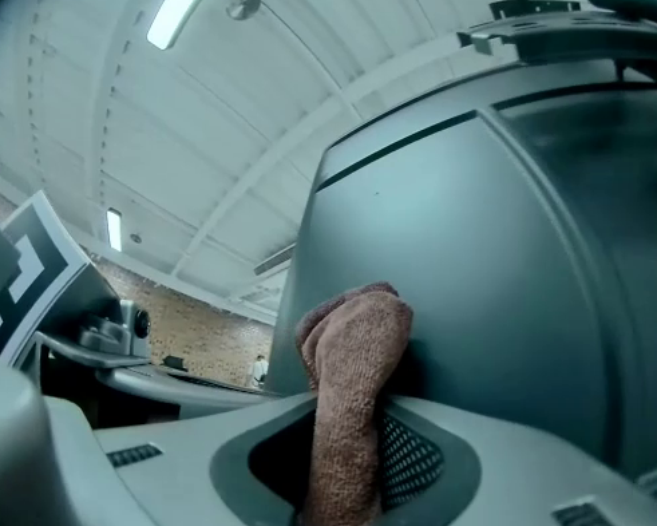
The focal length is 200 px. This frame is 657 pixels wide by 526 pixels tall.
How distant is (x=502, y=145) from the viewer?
0.12 meters

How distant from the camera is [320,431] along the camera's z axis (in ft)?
0.23

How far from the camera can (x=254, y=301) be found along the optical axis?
395.2 cm

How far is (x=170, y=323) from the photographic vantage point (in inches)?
120.93

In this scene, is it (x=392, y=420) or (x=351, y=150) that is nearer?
(x=392, y=420)

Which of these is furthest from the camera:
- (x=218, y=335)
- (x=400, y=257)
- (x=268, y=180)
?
(x=218, y=335)

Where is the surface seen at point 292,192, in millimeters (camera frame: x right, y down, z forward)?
(-365, -709, 2001)

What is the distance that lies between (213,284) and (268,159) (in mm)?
2944

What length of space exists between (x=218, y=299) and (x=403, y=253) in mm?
4399

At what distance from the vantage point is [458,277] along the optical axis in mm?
103

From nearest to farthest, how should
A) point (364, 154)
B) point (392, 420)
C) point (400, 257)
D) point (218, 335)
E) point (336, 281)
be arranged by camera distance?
point (392, 420), point (400, 257), point (336, 281), point (364, 154), point (218, 335)

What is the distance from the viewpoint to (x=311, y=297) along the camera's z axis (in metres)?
0.19

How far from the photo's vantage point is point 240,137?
1.55 metres

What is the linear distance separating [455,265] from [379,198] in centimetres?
10.7

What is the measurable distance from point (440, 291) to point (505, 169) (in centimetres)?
10.7

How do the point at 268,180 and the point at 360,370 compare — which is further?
the point at 268,180

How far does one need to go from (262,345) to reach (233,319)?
89.4 cm

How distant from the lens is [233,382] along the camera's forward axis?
345.4 cm

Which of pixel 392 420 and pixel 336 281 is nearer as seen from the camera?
pixel 392 420

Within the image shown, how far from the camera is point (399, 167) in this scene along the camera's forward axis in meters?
0.19

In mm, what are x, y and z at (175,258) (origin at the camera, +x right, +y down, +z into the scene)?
(-2626, -129, 3124)

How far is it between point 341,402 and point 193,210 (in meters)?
2.83

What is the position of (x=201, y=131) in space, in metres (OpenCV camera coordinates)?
(-1.103, -1.140, 1.489)
